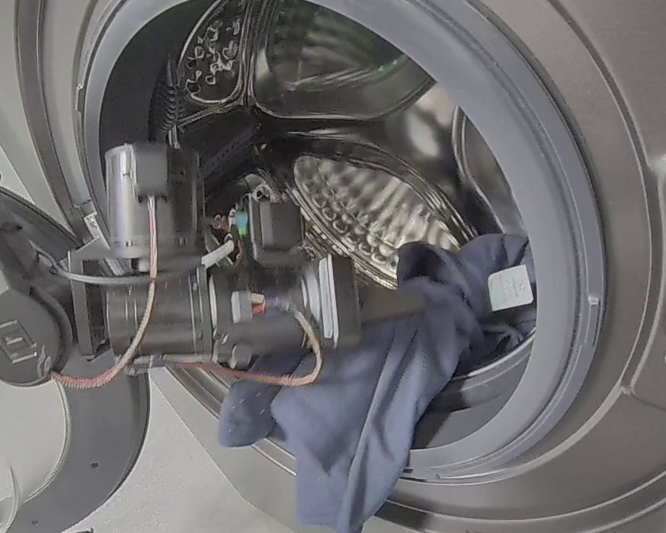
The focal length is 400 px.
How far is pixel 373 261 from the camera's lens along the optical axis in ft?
1.775

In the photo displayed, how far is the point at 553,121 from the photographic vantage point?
0.105m

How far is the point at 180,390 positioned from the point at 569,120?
1.389ft

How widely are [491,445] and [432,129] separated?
1.064ft

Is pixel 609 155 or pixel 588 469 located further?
pixel 588 469

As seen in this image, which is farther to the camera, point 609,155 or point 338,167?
point 338,167

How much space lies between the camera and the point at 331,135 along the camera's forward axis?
0.494 meters

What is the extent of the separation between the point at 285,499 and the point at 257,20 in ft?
1.978

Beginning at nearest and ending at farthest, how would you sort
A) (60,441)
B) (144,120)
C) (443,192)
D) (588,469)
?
(588,469) < (144,120) < (60,441) < (443,192)

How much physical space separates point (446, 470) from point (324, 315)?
0.122m

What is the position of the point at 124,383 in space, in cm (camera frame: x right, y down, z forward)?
(-20.1, 11.0, 33.8)

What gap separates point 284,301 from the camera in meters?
0.211

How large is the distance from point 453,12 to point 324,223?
0.468 m

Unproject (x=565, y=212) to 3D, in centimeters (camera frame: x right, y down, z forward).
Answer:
(7.1, -1.8, 11.5)

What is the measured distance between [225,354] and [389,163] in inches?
13.31

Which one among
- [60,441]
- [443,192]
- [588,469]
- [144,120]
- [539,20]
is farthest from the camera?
[443,192]

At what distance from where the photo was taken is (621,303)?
4.72 inches

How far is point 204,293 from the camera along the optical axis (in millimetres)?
193

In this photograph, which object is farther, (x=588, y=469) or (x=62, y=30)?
(x=62, y=30)

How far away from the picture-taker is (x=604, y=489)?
15.8 cm

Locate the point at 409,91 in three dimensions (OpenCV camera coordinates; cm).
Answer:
(8.1, -18.1, 40.3)

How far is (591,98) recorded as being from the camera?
99mm

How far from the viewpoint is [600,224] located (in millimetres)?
111
